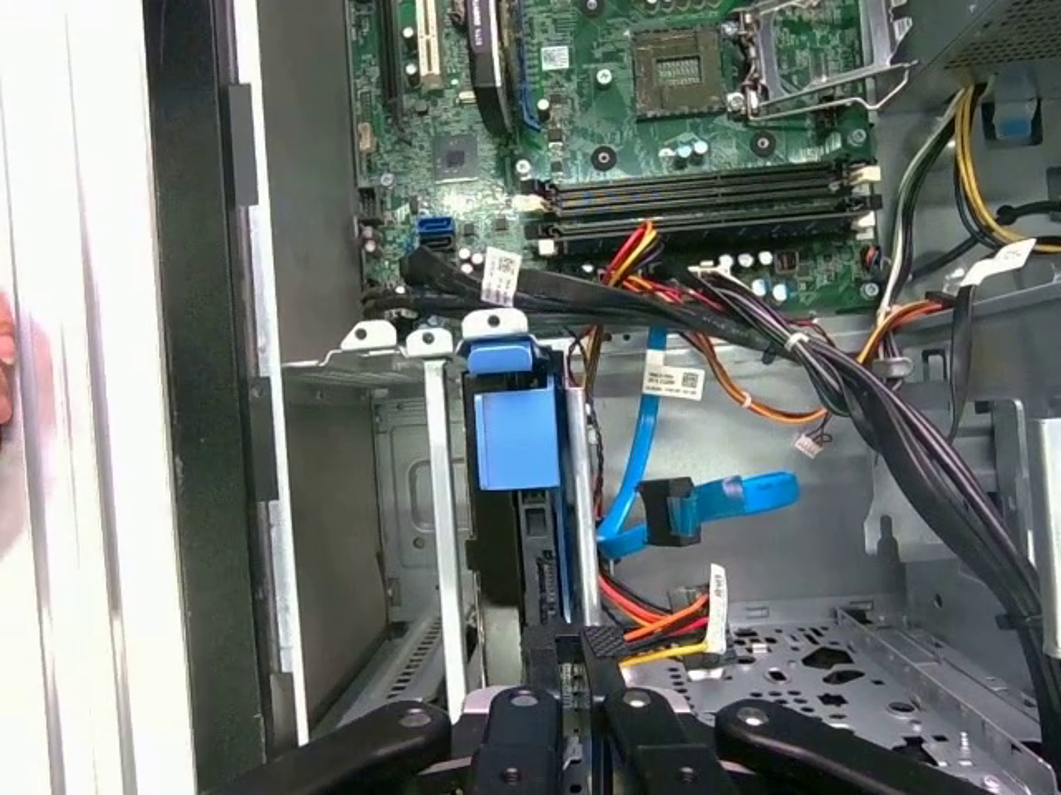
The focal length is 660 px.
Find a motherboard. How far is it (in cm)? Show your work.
Position in the image: (528, 128)
Endpoints: (357, 157), (872, 157)
Size in pixels = 872 - 357 = 515 px
True size ≈ 24.3 cm
Depth = focal length · true size / size in pixels = 660 · 24.3 / 515 = 31.1 cm
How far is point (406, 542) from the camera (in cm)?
33.1
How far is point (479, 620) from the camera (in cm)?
18.0
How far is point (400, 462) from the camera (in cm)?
33.2
